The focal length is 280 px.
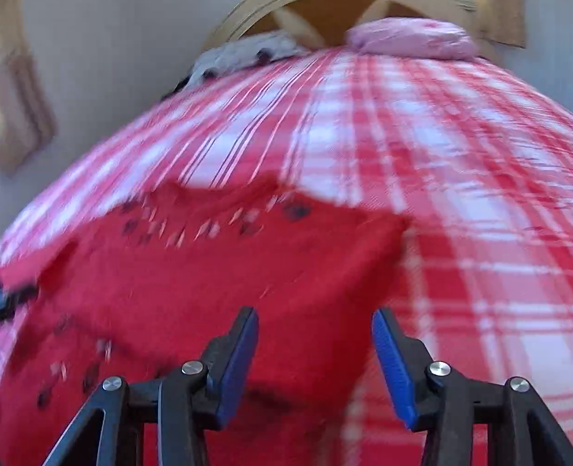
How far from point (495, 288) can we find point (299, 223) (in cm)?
16.9

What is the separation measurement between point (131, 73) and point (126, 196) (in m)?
1.828

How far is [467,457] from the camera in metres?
0.036

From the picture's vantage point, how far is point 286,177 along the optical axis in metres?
0.333

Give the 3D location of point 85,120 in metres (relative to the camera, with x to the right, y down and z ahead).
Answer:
(-1.248, -0.687, 1.328)

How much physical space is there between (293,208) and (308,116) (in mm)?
286

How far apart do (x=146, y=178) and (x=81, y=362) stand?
0.327m

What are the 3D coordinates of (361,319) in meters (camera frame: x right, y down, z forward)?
(0.045, 0.052, 0.162)

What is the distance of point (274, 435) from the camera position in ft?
0.374

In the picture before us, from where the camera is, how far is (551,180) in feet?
0.782

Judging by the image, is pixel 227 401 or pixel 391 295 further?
pixel 391 295

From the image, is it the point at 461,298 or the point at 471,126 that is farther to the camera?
the point at 471,126

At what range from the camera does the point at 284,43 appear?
45.49 inches

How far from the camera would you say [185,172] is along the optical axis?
403 millimetres

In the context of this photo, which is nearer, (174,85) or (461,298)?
(461,298)

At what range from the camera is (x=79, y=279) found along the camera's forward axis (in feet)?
0.851

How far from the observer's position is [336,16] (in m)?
1.258

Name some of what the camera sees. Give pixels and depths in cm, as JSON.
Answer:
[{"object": "sweater", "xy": [219, 273], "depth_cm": 22.2}]
